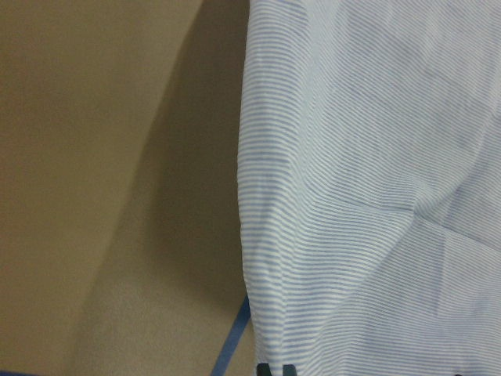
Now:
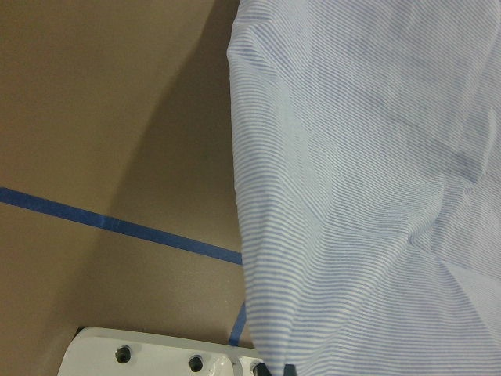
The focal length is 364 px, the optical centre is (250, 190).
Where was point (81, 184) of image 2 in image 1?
out of view
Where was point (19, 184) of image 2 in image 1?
out of view
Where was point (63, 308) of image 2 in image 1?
out of view
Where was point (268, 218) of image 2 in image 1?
moved
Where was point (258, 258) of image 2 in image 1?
moved
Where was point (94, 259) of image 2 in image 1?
out of view
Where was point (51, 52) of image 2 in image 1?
out of view
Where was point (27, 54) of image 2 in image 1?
out of view
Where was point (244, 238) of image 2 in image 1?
moved
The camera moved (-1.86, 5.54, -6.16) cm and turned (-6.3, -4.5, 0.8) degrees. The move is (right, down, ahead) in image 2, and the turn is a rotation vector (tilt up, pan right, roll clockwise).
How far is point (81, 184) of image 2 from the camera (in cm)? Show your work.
Match in image 1: out of view, so can't triangulate
Depth ≈ 25.4 cm
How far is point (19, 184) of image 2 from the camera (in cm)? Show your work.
Match in image 1: out of view, so can't triangulate
Depth ≈ 24.0 cm
